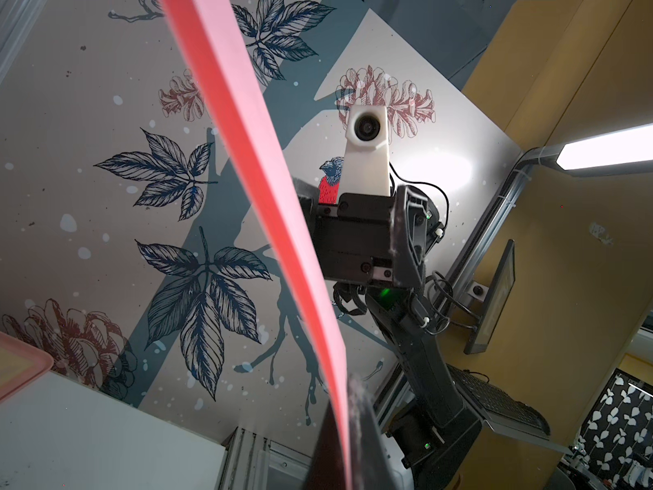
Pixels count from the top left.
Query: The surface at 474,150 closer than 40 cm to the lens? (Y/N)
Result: N.
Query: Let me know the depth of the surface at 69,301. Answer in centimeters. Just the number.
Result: 60.9
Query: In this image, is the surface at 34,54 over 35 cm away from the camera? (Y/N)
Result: Y.
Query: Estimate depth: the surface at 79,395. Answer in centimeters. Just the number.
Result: 55.6
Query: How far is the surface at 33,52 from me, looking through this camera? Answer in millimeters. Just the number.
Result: 541
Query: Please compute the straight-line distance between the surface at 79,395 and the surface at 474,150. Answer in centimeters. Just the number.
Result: 96.6
